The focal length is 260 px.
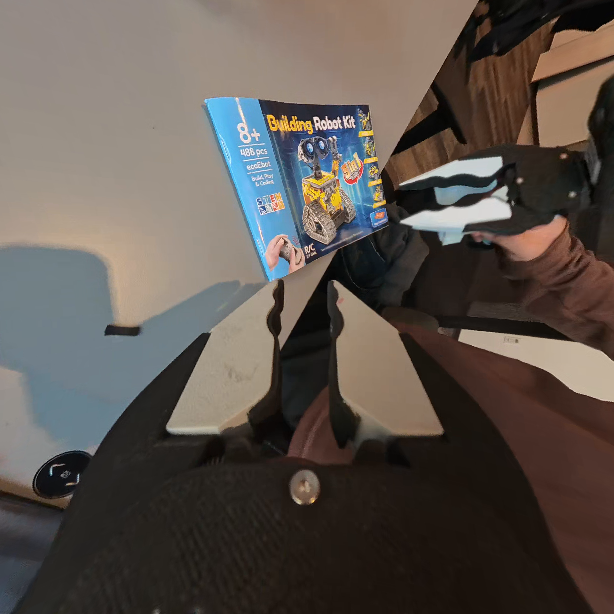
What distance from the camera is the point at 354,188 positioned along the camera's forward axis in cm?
27.0

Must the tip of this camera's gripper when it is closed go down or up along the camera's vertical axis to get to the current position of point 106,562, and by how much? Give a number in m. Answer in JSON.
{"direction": "down", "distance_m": 0.056}

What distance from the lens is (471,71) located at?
7.661 ft

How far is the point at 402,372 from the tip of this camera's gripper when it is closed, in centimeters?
8.6

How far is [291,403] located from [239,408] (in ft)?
0.972

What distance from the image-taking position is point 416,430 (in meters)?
0.064

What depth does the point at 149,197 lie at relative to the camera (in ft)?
0.512

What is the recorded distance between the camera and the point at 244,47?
0.188 metres

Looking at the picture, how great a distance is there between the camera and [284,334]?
23.0cm

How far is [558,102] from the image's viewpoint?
3721 mm

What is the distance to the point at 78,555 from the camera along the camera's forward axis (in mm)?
44

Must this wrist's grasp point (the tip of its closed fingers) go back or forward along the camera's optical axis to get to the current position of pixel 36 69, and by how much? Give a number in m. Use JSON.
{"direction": "back", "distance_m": 0.030}

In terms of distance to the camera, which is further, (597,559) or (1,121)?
(597,559)

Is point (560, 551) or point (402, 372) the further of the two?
point (560, 551)

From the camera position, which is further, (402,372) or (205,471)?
(402,372)

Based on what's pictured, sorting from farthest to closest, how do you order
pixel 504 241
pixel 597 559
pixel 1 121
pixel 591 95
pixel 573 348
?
pixel 591 95, pixel 573 348, pixel 504 241, pixel 597 559, pixel 1 121

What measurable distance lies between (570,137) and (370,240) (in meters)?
5.637

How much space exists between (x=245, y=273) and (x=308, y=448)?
189 millimetres

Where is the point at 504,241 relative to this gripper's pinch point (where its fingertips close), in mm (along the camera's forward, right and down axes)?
(137, 222, -58)

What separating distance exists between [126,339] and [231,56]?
207mm

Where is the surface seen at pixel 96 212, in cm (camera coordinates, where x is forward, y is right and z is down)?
(14.0, -11.5, -5.1)

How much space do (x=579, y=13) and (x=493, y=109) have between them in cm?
138.1

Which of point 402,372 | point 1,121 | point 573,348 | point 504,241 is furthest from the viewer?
point 573,348

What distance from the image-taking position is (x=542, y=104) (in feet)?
12.556

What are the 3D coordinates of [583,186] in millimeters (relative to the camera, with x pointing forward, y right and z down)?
(236, 253, -110)

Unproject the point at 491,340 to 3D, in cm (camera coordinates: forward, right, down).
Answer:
(225.6, 161.7, 29.5)

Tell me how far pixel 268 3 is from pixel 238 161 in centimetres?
13.2
